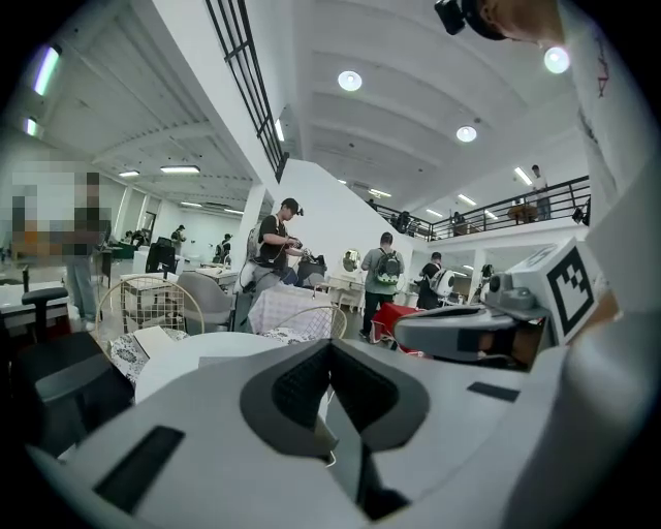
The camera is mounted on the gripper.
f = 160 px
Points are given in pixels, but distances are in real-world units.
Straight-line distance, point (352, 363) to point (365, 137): 664.0 cm.
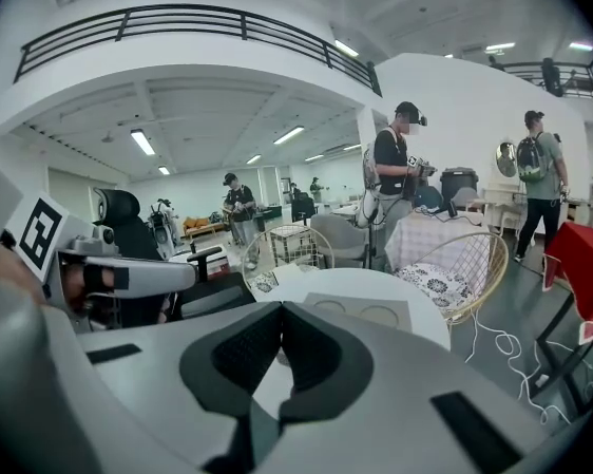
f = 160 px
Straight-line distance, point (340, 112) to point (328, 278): 390.4 cm.
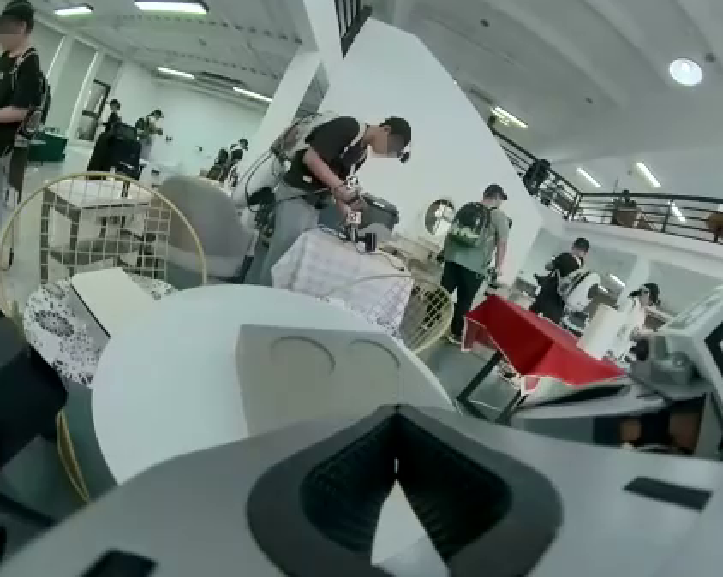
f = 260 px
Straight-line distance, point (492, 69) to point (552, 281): 592.3 cm.
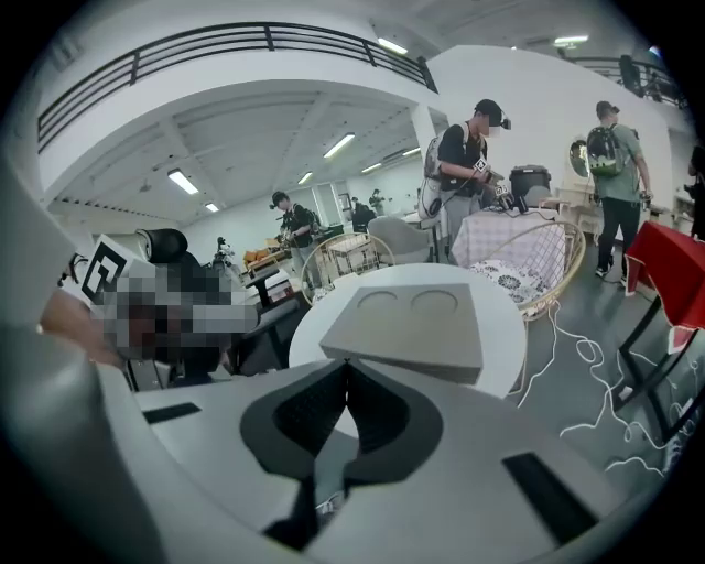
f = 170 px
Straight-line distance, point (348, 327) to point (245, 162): 422.6 cm.
